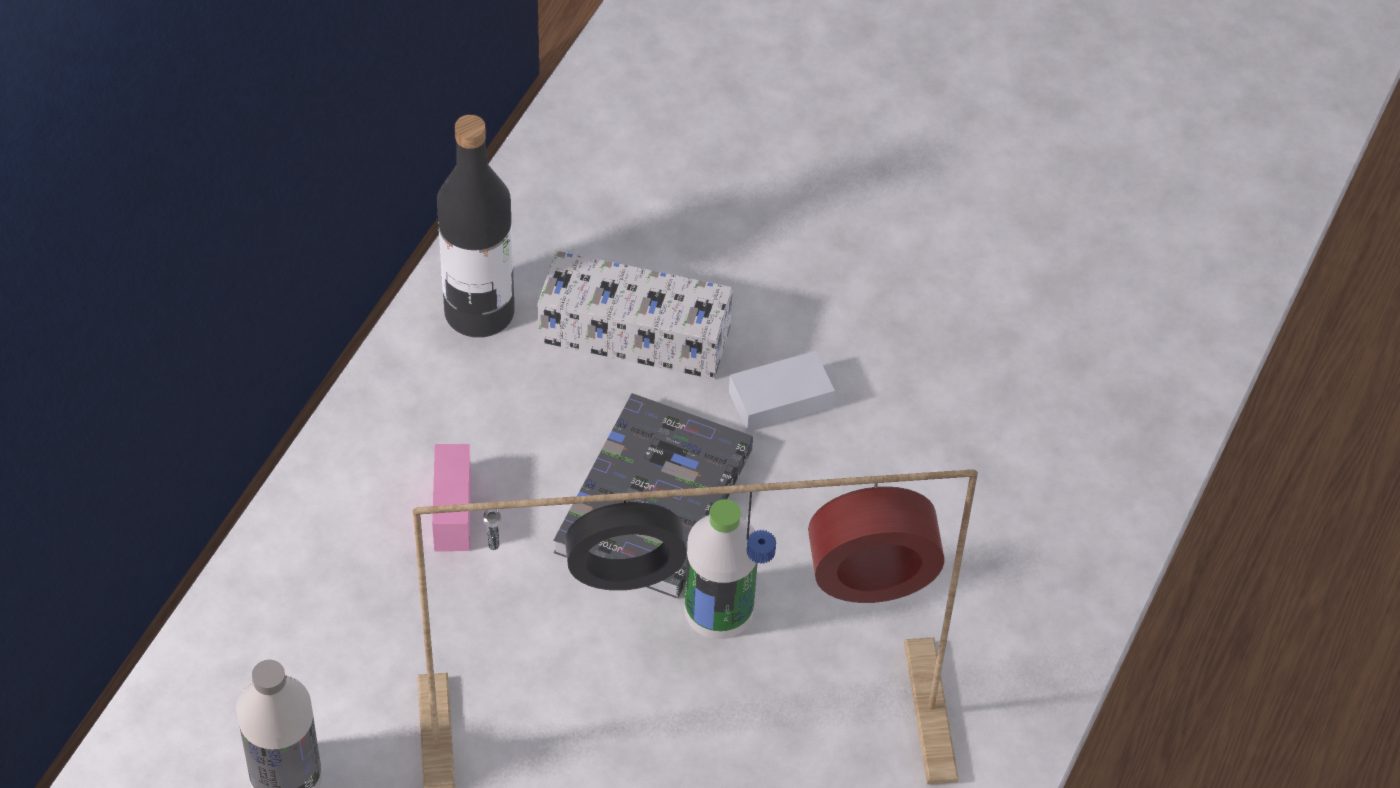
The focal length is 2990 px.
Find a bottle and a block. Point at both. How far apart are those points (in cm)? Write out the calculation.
Bottle: pixel (278, 730), depth: about 275.7 cm
Block: pixel (781, 391), depth: about 313.9 cm
Gap in the image plane: about 56.8 cm
Depth gap = 313.9 - 275.7 = 38.2 cm
Total distance = sqrt(gap in the image plane^2 + depth gap^2) = sqrt(56.8^2 + 38.2^2) = 68.5 cm
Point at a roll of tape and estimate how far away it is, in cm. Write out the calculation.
Position in the image: (619, 525)
Edges: (566, 552), (684, 539)
Size in pixels = sqrt((684 - 566)^2 + (552 - 539)^2) = 119 px
Real size: about 10.4 cm
Depth = focal length * real size / size in pixels = 2990 * 10.4 / 119 = 261.3 cm
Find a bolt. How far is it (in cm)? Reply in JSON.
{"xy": [492, 527], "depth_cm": 258.3}
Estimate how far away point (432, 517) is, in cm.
301.0
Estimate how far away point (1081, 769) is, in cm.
380.9
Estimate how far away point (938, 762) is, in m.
2.91
